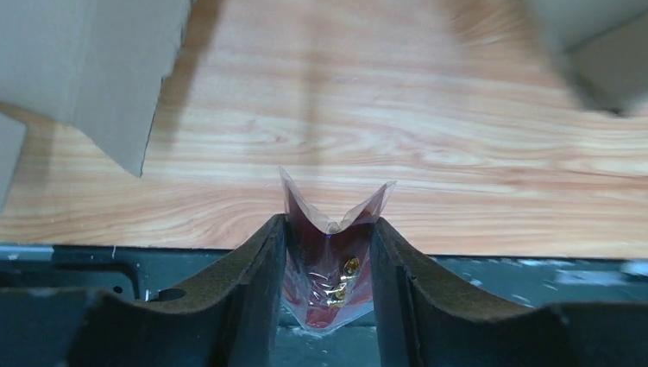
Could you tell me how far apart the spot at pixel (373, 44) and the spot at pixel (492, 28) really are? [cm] 6.7 cm.
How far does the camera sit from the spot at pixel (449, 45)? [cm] 20.6 cm.
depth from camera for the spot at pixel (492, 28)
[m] 0.203 m.
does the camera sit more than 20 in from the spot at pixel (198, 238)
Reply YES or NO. NO.
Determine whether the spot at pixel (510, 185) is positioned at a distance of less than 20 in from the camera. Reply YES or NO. YES.
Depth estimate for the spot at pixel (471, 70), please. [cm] 21.2 cm.
